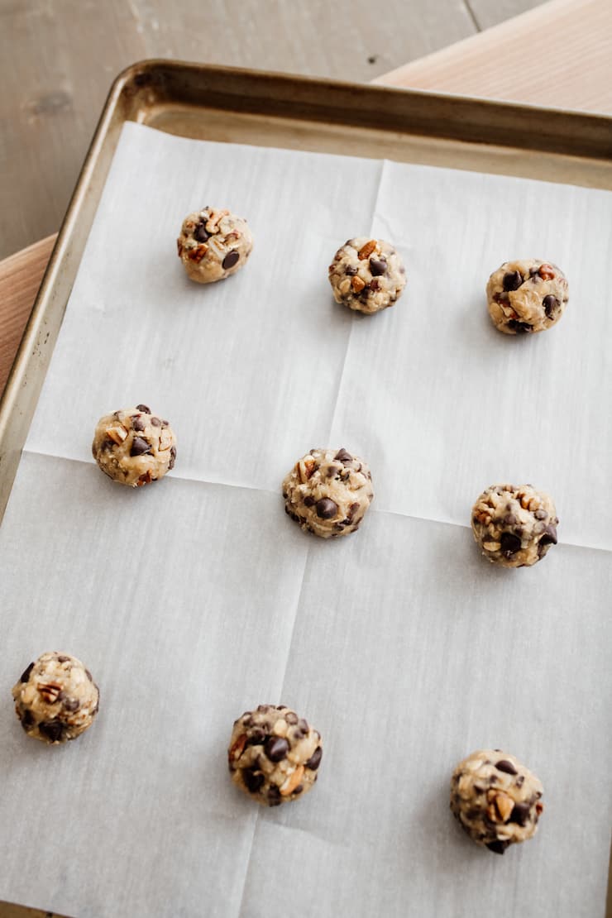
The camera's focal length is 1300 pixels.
What distance separates the chocolate chip cookie dough ball @ 274,754 from the cookie dough ball @ 495,799 (metres)?
0.093
Camera distance of the surface at 127,774 (metres)?
0.554
Depth reading at the cookie dough ball @ 495,799 (metres)?
0.530
Find which of the surface at 561,174 and the chocolate chip cookie dough ball @ 274,754 lies farther from the camera.
surface at 561,174
Find the depth of the surface at 536,478. Give it in metres.
0.592
Tell me how far into the scene the surface at 21,294 sits, measured from the camera. Give it in metres.
0.633
How far would I have to move to get from the surface at 536,478 to the surface at 127,774 in a straight line (metres)?
0.224
